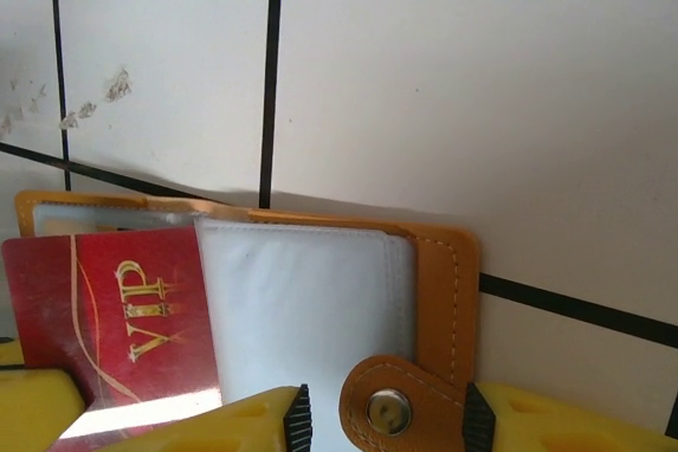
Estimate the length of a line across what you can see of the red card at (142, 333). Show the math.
Actual size ~ 5.5 cm
Edges: (25, 357), (208, 320)
Size in pixels = sqrt((208 - 25)**2 + (357 - 320)**2) = 187 px
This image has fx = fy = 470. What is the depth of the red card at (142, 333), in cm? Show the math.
Distance from the camera = focal length * actual size / size in pixels = 470 * 5.5 / 187 = 13.8 cm
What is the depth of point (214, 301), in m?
0.12
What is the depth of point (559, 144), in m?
0.08
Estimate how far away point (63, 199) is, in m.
0.15
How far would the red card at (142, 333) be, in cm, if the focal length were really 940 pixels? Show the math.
Distance from the camera = focal length * actual size / size in pixels = 940 * 5.5 / 187 = 27.6 cm
